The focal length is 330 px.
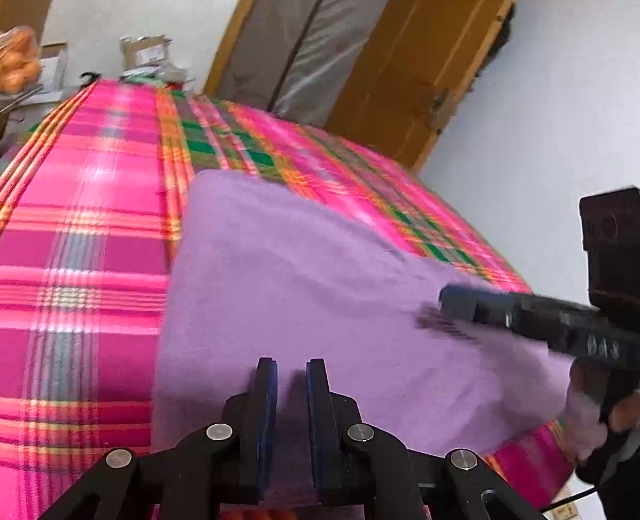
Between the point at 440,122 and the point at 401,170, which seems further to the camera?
the point at 440,122

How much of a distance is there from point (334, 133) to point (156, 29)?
1.200m

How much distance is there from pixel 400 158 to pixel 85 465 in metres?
1.391

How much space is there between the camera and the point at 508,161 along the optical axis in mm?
1130

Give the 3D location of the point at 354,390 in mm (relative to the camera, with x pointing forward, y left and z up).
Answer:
(148, -17, -62)

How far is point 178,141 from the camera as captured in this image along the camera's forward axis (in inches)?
13.03

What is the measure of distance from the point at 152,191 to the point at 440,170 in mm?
1428

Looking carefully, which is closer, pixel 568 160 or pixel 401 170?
pixel 401 170

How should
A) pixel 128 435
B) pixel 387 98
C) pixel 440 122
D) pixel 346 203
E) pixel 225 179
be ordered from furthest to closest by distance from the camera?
pixel 387 98 > pixel 440 122 > pixel 346 203 > pixel 225 179 > pixel 128 435

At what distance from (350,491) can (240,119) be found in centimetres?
55.1

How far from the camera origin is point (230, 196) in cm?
21.4

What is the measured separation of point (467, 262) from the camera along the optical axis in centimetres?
43.9

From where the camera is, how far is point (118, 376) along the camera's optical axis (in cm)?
11.3

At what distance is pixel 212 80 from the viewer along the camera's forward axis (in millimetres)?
1434

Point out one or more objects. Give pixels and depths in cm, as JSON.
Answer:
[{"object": "wooden door", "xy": [433, 54], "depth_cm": 119.0}, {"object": "purple garment", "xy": [299, 289], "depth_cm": 18.1}, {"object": "pink plaid bed cover", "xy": [48, 300], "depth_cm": 11.9}]

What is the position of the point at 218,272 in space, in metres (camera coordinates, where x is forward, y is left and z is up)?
(0.162, 0.051, -0.006)

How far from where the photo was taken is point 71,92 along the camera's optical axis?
109.2 centimetres

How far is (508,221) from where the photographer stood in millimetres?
1120
